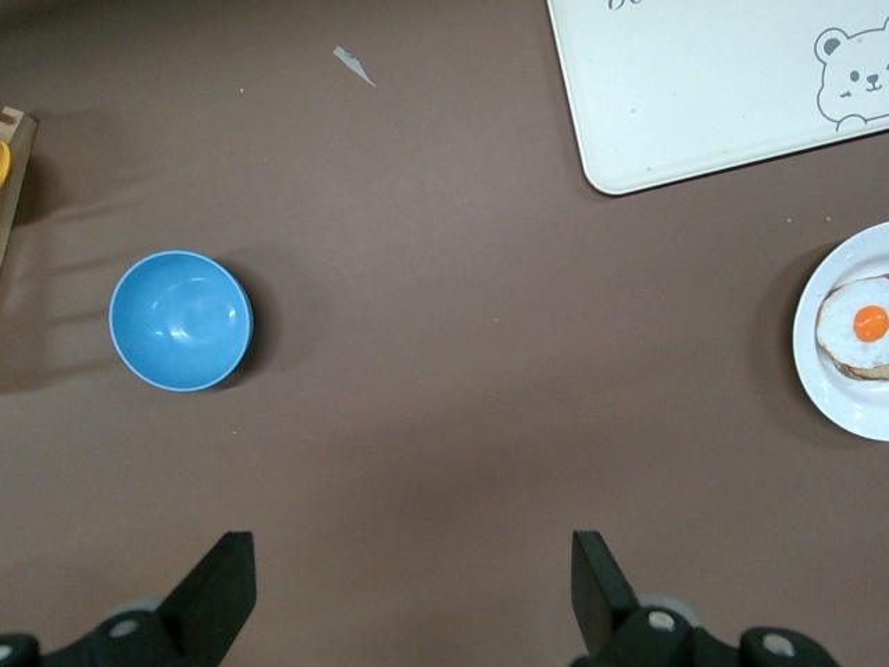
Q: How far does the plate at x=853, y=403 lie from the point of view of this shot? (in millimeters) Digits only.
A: 547
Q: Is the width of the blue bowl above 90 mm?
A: yep
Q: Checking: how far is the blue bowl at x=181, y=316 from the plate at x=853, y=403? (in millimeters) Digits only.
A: 695
